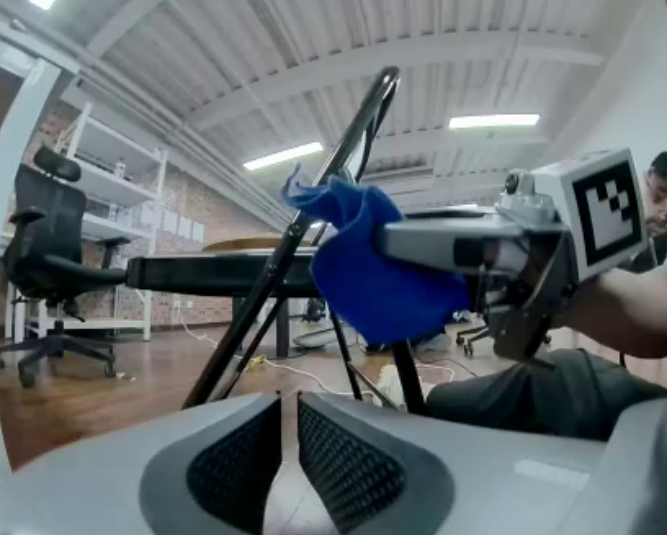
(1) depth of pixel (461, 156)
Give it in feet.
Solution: 14.3 ft
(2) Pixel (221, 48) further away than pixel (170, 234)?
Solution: no
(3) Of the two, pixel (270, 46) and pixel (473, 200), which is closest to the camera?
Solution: pixel (270, 46)
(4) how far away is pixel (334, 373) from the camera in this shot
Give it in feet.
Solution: 3.9 ft
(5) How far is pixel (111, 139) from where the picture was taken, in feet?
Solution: 5.1 ft
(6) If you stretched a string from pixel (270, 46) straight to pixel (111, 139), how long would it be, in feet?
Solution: 6.3 ft
